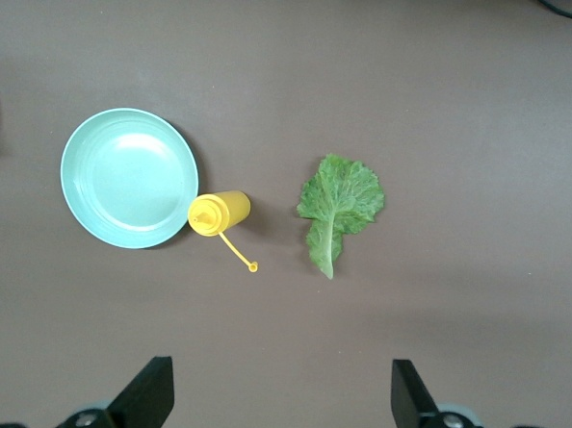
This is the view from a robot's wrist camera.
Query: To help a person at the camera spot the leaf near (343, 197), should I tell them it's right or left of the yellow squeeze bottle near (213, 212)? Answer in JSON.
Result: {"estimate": "right"}
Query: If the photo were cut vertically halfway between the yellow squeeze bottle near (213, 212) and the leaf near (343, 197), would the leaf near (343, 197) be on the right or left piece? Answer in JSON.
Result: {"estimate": "right"}
